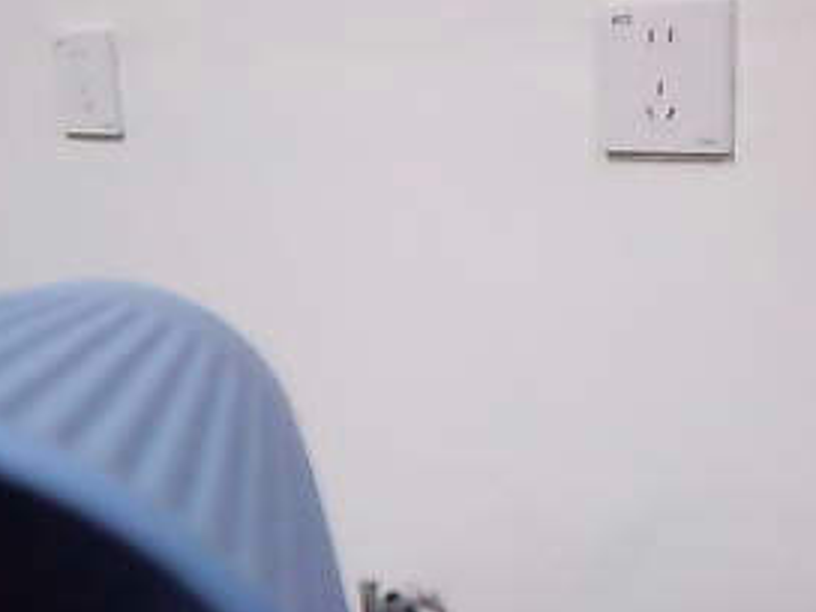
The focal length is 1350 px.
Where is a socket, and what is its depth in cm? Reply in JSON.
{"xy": [670, 73], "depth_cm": 74.6}
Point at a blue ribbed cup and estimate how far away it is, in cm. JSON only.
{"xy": [31, 427], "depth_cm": 9.5}
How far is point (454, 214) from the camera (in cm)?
87.2
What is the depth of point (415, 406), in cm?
93.5
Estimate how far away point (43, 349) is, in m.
0.13
